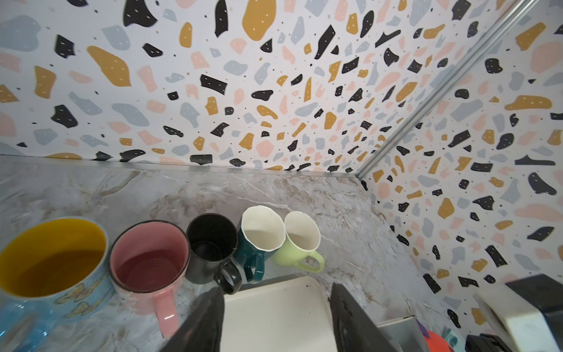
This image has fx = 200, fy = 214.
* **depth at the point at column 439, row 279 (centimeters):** 65.2
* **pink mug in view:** 1
